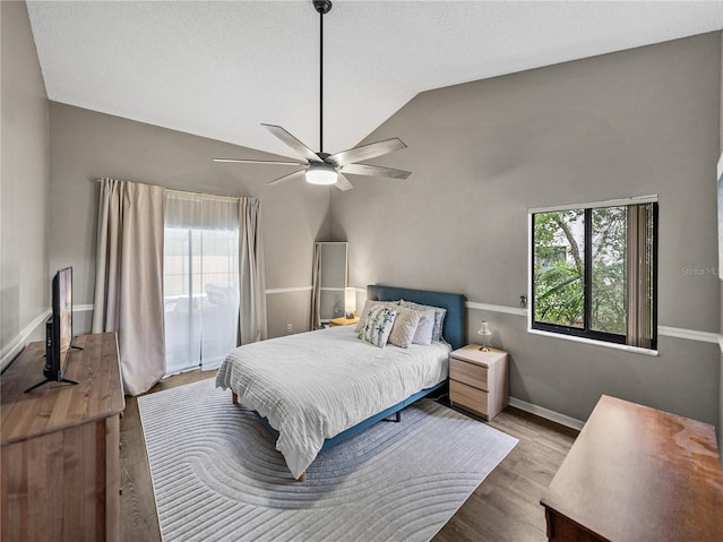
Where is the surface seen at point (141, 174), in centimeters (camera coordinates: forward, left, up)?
(361, 260, 114)

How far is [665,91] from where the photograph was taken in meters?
2.26

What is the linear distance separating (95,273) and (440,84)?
14.5 feet

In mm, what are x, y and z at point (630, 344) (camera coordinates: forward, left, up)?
(2559, -2270, -620)

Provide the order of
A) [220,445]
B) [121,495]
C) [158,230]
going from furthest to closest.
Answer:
[158,230]
[220,445]
[121,495]

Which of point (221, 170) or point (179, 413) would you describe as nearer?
point (179, 413)

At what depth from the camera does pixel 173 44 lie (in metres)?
2.57

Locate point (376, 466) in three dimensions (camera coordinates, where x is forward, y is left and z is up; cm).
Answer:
(227, -11, -146)

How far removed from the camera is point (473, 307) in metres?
3.43

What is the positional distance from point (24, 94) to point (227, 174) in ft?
7.27

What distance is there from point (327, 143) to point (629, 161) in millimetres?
3658

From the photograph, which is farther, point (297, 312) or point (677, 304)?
point (297, 312)

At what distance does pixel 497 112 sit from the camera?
3.16 meters

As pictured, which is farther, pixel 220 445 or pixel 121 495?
pixel 220 445

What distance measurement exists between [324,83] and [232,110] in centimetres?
115

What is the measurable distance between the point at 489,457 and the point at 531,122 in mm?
3015

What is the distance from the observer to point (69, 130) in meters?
3.19

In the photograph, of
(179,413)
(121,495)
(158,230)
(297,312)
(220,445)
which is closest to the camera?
(121,495)

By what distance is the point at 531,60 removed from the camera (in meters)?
2.74

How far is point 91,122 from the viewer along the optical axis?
3300 mm

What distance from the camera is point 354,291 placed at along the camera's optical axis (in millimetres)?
4914

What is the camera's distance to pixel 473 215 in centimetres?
340

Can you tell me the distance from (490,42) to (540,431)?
3.39m
